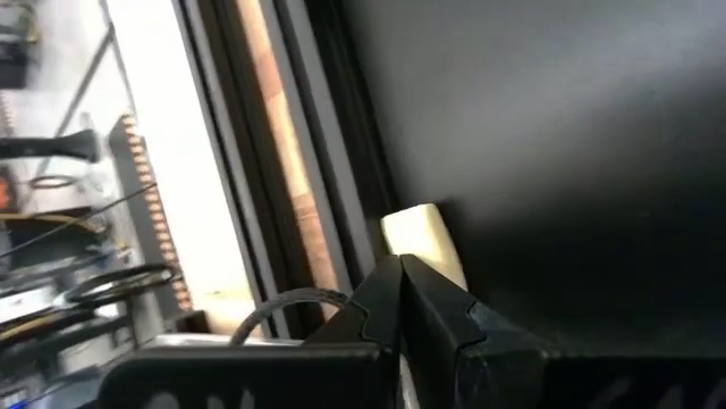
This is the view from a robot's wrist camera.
Looking at pixel x=388, y=88 and pixel x=587, y=210, the camera sits closer to pixel x=587, y=210.
Looking at pixel x=380, y=322 and pixel x=471, y=90, the camera sits closer to pixel x=380, y=322.
Looking at pixel x=507, y=264 and pixel x=709, y=210, the camera sits closer to pixel x=709, y=210.
